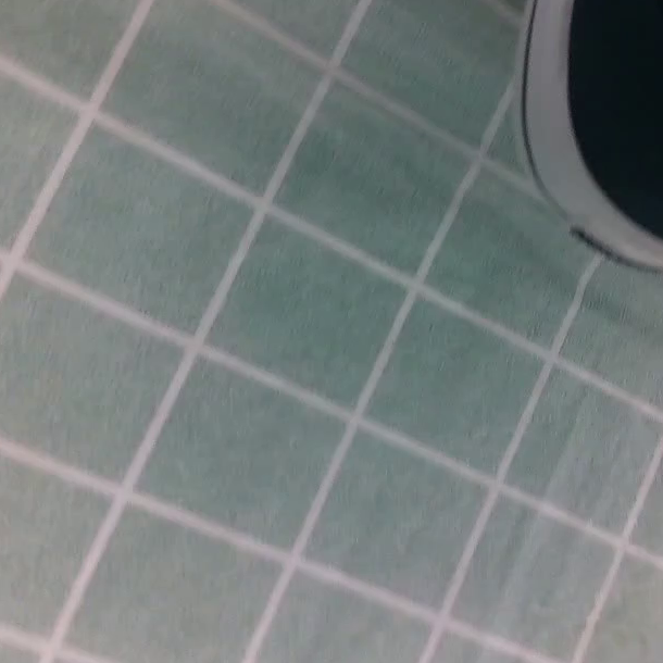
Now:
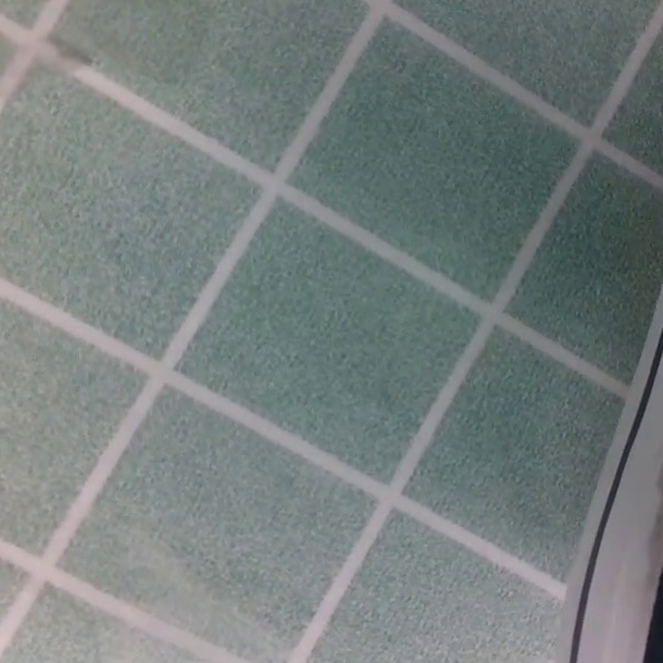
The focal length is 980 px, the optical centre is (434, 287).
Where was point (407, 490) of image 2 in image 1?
out of view
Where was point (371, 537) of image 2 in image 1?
out of view
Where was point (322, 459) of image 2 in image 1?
out of view
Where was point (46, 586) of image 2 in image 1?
out of view
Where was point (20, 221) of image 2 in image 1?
out of view
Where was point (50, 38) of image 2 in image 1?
out of view
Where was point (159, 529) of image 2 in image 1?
out of view
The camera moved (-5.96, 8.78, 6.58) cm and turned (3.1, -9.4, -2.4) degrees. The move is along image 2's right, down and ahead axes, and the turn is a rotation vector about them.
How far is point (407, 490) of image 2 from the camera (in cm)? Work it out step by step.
Match in image 1: out of view, so can't triangulate
Depth ≈ 19.5 cm
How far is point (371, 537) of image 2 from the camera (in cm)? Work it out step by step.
Match in image 1: out of view, so can't triangulate
Depth ≈ 19.4 cm
